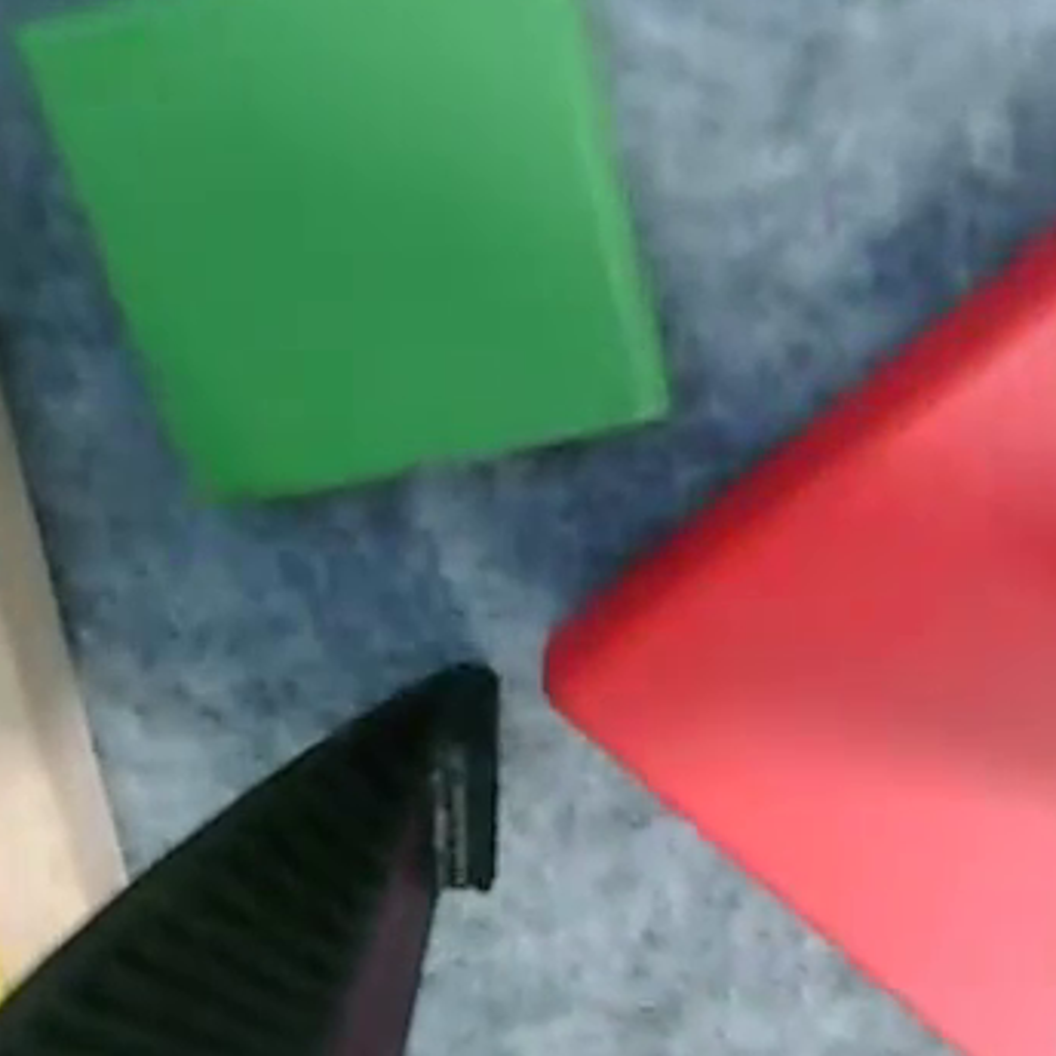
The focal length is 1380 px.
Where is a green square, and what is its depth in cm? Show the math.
Pixel: (351, 185)
Endpoints: (111, 283), (612, 147)
Apparent span = √((612 − 111)² + (283 − 147)²) = 519 px
Actual span ≈ 3.5 cm
Depth = focal length × actual span / apparent span = 1380 × 3.5 / 519 = 9.3 cm
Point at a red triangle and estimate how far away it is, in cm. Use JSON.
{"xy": [950, 667], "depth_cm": 10.6}
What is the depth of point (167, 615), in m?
0.115
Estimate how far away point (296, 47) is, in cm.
8.7
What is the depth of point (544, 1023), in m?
0.133
